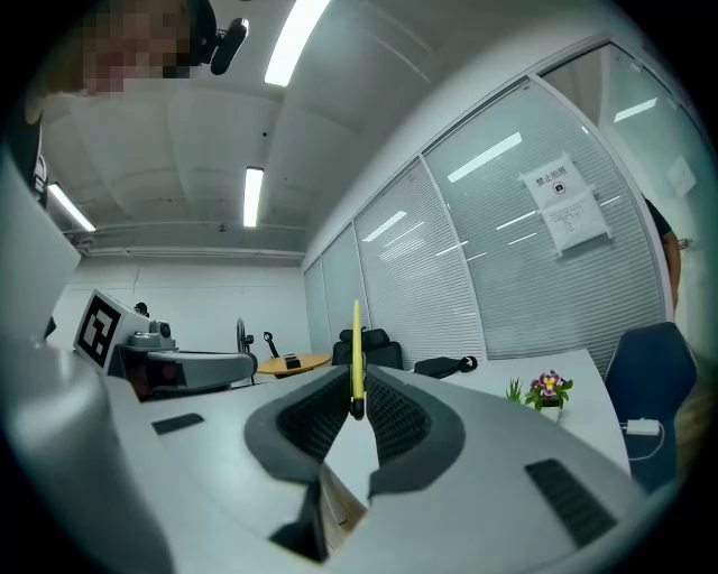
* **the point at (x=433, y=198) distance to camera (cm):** 111
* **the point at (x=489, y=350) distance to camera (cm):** 82
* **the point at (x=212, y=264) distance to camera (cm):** 292
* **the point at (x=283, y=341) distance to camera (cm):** 319
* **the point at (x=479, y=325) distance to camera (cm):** 86
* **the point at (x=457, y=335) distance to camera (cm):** 99
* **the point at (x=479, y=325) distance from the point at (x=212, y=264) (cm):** 440
